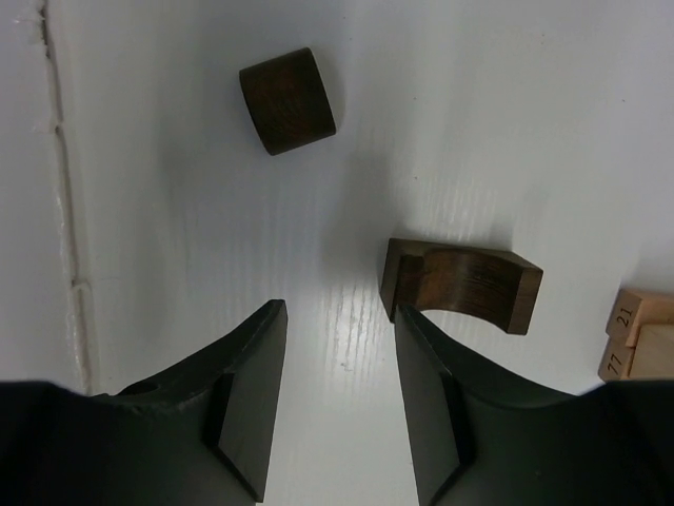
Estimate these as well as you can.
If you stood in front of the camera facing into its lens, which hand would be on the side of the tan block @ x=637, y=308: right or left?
left

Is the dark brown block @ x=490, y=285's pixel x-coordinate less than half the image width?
no

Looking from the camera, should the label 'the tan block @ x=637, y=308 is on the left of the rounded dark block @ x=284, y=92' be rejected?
yes

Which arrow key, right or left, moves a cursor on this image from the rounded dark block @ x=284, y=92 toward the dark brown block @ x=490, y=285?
right

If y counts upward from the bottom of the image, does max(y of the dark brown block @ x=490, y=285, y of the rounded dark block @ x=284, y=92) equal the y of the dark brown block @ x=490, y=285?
no

